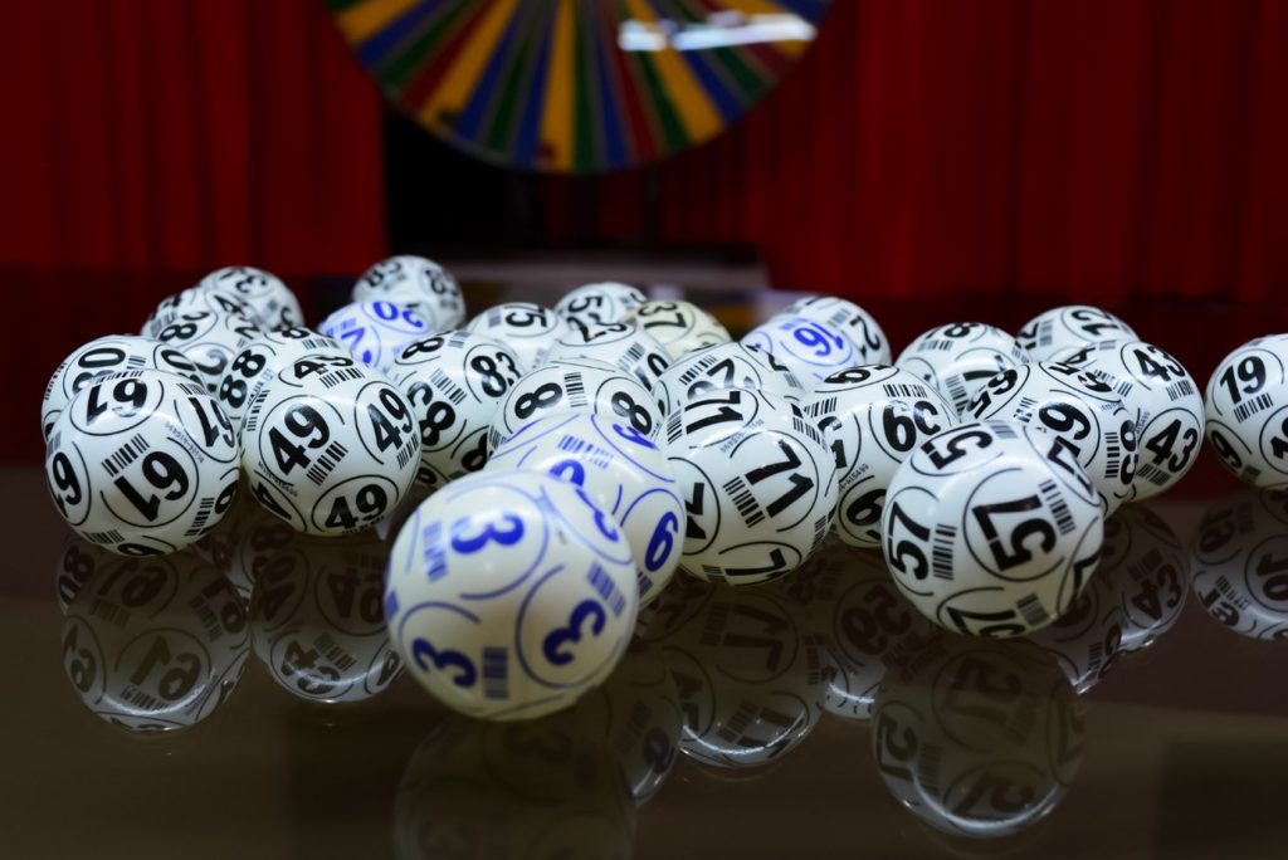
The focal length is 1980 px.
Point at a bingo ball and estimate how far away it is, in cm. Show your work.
Position in the image: (508, 594)
Opposite edges: (395, 645), (625, 542)
Apparent span = sqrt((625 - 395)^2 + (645 - 542)^2) = 252 px
Actual span: about 4.0 cm
Distance = focal length * actual span / apparent span = 1980 * 4.0 / 252 = 31.4 cm
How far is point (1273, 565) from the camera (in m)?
0.410
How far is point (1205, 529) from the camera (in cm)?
43.0
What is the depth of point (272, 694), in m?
0.351
